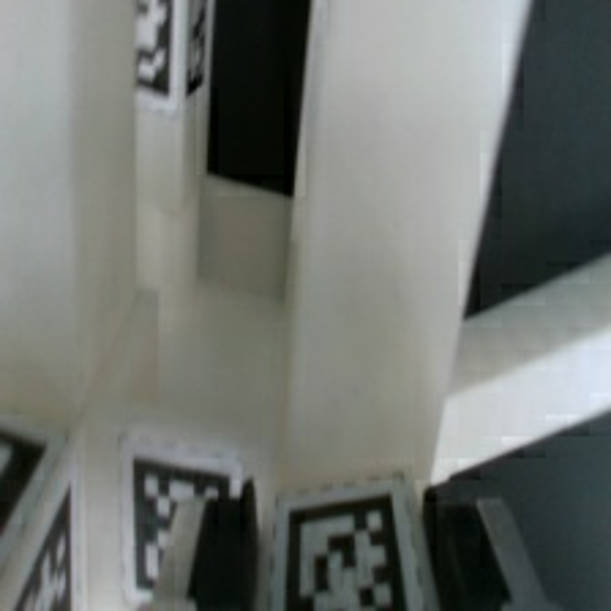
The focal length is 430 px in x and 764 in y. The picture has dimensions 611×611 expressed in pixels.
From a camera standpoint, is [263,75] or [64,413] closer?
[64,413]

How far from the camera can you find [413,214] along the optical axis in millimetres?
97

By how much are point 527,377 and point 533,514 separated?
72mm

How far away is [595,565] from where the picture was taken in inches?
8.71

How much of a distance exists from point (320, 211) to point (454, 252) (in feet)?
0.10

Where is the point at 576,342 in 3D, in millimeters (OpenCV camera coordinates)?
(100, 9, 162)

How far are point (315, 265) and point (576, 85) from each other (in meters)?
0.13

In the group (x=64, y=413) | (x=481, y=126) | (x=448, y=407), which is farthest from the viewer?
(x=448, y=407)

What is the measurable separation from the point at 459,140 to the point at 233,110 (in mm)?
104

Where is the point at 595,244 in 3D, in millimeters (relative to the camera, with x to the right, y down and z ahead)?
(120, -13, 182)

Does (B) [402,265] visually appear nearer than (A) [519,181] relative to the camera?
Yes

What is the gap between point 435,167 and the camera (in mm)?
94

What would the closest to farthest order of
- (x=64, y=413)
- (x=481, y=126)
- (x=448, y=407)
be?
1. (x=481, y=126)
2. (x=64, y=413)
3. (x=448, y=407)

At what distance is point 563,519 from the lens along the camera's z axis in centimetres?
21.4

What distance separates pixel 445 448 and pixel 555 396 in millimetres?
42

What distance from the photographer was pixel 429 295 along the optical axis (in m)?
0.10

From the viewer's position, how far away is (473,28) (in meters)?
0.09

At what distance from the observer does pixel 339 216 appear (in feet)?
0.32

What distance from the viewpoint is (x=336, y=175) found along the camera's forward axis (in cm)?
9.7

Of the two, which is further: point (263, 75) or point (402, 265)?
point (263, 75)

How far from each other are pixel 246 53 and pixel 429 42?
9.5 cm

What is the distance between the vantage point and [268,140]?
174 mm

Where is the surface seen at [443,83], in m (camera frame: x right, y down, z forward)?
(0.028, -0.025, 0.090)
